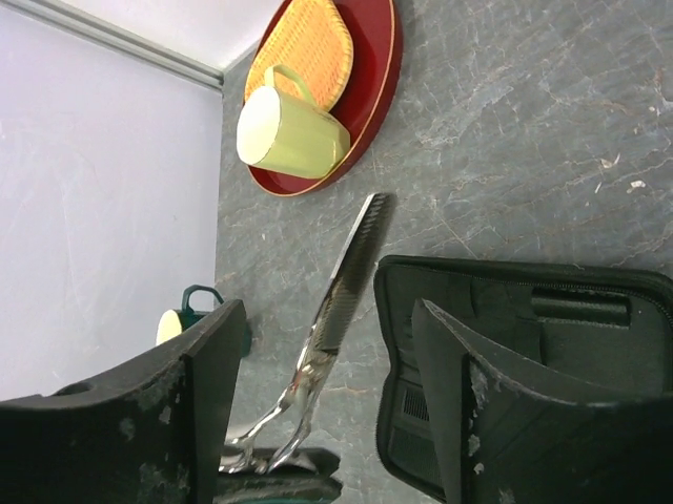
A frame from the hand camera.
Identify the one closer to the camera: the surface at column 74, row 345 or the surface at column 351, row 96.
The surface at column 351, row 96

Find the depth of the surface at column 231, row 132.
71.7 cm

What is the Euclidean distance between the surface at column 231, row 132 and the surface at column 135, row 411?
70.6 cm

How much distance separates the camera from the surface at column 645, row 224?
27.0 cm

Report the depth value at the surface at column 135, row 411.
6.8 cm

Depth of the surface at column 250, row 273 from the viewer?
62.2 cm

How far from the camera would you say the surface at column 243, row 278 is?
63.6 cm

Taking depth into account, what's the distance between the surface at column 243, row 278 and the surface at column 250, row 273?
2.2 cm

